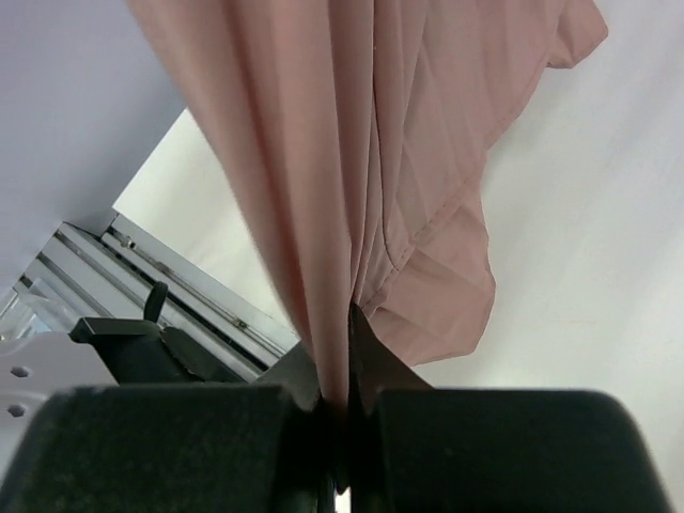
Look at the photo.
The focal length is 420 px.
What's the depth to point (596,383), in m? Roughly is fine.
0.26 m from the camera.

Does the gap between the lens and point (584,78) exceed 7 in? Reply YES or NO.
YES

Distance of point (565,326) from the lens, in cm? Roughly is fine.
I'd estimate 28 cm.

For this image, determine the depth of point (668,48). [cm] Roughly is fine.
About 33 cm from the camera.

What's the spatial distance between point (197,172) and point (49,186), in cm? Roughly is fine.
Around 16 cm.

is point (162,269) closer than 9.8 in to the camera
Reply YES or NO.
NO

